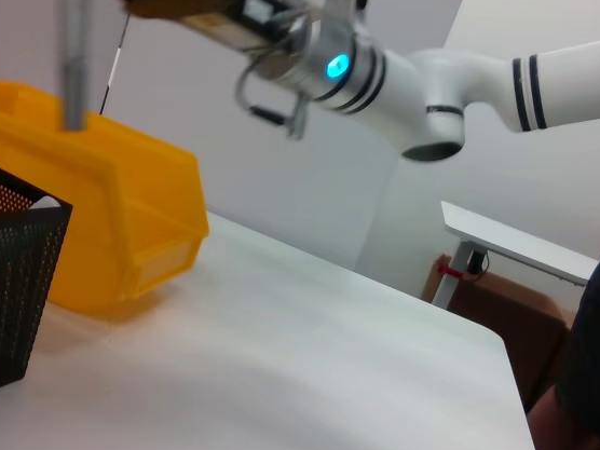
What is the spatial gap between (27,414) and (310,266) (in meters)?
0.479

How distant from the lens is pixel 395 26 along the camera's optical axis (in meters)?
0.811

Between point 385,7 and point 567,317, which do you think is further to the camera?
point 567,317

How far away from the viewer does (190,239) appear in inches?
21.42

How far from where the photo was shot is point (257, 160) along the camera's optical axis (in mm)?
870

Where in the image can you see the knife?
(75, 49)

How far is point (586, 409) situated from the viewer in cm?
121.2

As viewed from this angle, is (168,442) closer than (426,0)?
Yes

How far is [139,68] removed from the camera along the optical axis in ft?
2.841

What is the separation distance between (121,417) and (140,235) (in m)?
0.215

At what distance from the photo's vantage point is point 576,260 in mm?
2133

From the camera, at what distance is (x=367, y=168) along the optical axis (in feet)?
2.799

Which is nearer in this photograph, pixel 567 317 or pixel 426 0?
pixel 426 0

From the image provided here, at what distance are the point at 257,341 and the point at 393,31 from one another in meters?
0.454

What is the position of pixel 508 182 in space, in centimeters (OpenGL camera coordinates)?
(82.1, 16.6, -261.8)

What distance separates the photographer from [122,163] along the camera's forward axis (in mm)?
573

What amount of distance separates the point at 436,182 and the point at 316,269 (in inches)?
76.24

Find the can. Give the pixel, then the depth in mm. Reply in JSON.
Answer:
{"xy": [121, 222], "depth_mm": 445}

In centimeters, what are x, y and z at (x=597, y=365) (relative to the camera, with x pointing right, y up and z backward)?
(52.3, -24.8, -118.0)
